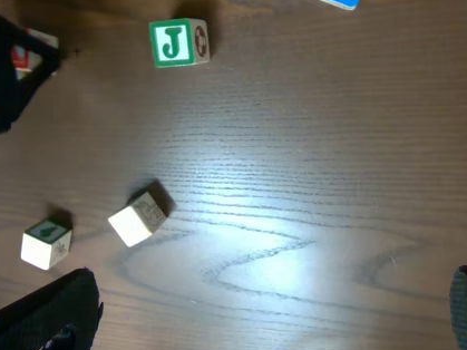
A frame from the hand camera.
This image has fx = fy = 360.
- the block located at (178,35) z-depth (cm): 23.8
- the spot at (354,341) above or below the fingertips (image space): below
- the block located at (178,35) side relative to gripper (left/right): left
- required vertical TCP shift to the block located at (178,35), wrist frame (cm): up by 4.9
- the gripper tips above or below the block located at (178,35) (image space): below
